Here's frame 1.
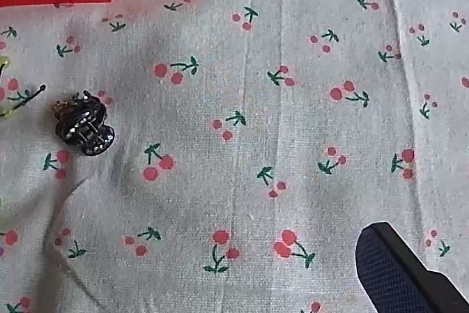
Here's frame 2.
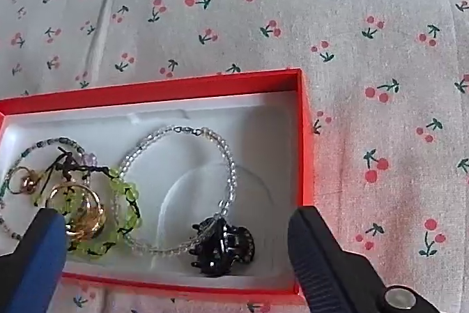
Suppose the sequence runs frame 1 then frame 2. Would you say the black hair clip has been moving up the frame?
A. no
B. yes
A
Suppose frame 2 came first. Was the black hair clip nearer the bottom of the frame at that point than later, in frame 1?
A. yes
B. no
A
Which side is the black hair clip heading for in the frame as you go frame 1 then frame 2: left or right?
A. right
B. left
A
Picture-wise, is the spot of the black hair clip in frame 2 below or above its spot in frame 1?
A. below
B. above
A
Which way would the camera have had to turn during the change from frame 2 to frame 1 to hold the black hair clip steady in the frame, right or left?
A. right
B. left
B
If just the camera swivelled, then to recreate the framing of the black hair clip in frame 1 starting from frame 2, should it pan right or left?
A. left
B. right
B
